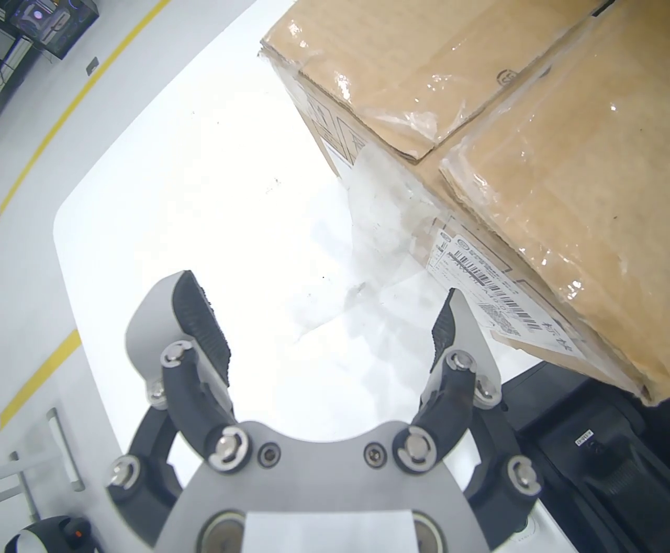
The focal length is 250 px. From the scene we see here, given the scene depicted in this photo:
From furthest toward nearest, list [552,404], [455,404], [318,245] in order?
[552,404], [318,245], [455,404]

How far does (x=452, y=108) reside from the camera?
0.099m

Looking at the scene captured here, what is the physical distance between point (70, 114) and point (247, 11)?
2.013m

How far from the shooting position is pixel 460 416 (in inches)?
2.63

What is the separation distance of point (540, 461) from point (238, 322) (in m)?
0.685

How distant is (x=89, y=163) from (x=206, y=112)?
5.277 feet

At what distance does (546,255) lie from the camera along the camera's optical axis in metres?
0.085

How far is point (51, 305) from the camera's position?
1353 millimetres

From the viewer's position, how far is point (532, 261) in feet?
0.283

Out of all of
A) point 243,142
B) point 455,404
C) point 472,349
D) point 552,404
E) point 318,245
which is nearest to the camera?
point 455,404

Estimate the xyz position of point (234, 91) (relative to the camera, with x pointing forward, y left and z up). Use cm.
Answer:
(34.0, 13.0, 26.4)

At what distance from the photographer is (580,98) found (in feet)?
0.281

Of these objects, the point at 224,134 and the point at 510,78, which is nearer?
the point at 510,78

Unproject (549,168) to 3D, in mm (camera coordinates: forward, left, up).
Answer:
(87, -83, 41)

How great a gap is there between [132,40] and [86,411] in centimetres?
215.2

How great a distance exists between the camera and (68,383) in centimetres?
126.6

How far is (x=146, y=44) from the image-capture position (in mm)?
1314

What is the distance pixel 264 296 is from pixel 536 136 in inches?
10.73

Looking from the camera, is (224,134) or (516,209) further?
(224,134)

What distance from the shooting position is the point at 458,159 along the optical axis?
3.73 inches

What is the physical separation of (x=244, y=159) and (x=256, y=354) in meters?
0.250

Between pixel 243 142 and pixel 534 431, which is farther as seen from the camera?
pixel 534 431

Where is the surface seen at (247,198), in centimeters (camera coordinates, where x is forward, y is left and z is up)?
(31.9, 10.0, 10.3)
